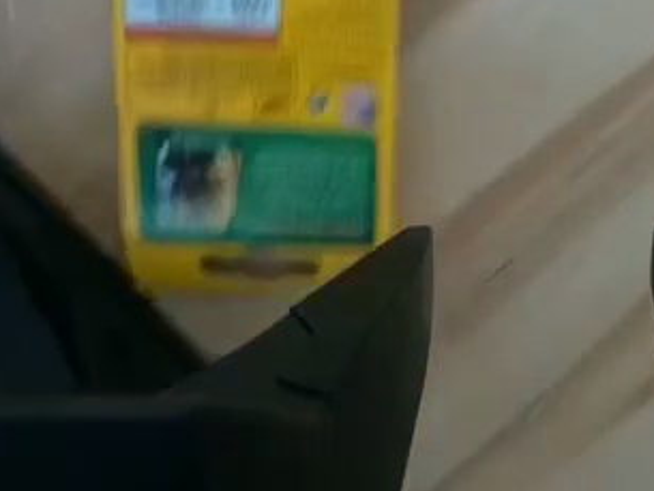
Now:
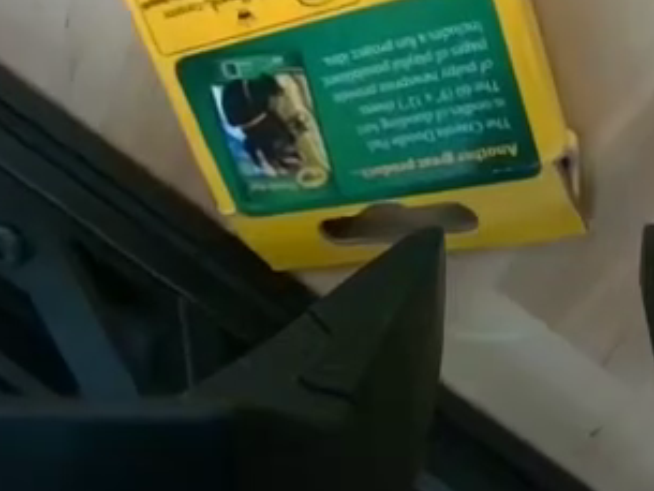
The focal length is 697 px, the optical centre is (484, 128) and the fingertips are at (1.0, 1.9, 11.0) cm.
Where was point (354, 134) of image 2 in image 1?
[260, 202]
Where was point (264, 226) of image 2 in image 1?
[157, 250]
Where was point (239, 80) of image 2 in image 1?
[183, 147]
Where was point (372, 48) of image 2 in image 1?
[292, 154]
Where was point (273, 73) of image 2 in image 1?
[213, 150]
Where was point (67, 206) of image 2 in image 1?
out of view
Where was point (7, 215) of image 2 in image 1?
out of view
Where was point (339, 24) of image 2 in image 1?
[277, 136]
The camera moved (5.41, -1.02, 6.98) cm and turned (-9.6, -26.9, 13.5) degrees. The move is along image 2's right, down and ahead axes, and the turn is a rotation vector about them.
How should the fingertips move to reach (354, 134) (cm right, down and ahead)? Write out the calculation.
Same point in image 1: (260, 202)
Lens distortion: small
With the camera's turn undone = (260, 202) rotated by (9.6, 26.9, -13.5) degrees = (602, 93)
Parallax in x = 602 - 354 = 248 px
Pixels from centre = 602 - 484 = 118 px
Depth = (focal length · move right - pixels from centre · move ahead) / parallax = (697 · 5.41 - 118 · 6.98) / 248 = (3770.77 - 823.64) / 248 = 2947.13 / 248 = 11.9 cm
Right of the camera = (x - centre x) · depth / focal length = (354 - 484) · 11.9 / 697 = -2.2 cm
Down from the camera = (y - centre y) · depth / focal length = (134 - 128) · 11.9 / 697 = 0.1 cm
From the fingertips = (right, down, depth) - fingertips = (-2.2, 0.1, 11.9) - (1.0, 1.9, 11.0) = (-3.2, -1.8, 0.9) cm
Between the fingers? maybe
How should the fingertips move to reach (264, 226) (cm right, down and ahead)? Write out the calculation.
Same point in image 1: (157, 250)
Lens distortion: small
With the camera's turn undone = (157, 250) rotated by (9.6, 26.9, -13.5) degrees = (526, 154)
Parallax in x = 526 - 264 = 262 px
Pixels from centre = 526 - 484 = 42 px
Depth = (focal length · move right - pixels from centre · move ahead) / parallax = (697 · 5.41 - 42 · 6.98) / 262 = (3770.77 - 293.16) / 262 = 3477.61 / 262 = 13.3 cm
Right of the camera = (x - centre x) · depth / focal length = (264 - 484) · 13.3 / 697 = -4.2 cm
Down from the camera = (y - centre y) · depth / focal length = (226 - 128) · 13.3 / 697 = 1.9 cm
From the fingertips = (right, down, depth) - fingertips = (-4.2, 1.9, 13.3) - (1.0, 1.9, 11.0) = (-5.2, 0.0, 2.3) cm
Between the fingers? no
